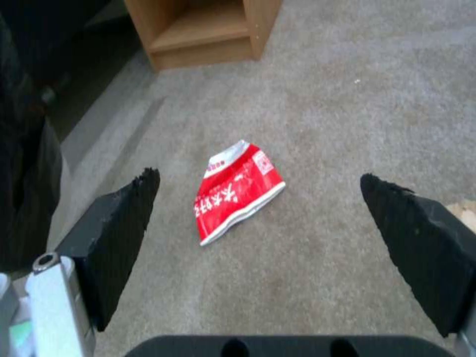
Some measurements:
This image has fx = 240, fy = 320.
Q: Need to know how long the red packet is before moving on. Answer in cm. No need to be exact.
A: 15
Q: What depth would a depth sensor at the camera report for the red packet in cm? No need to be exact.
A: 42
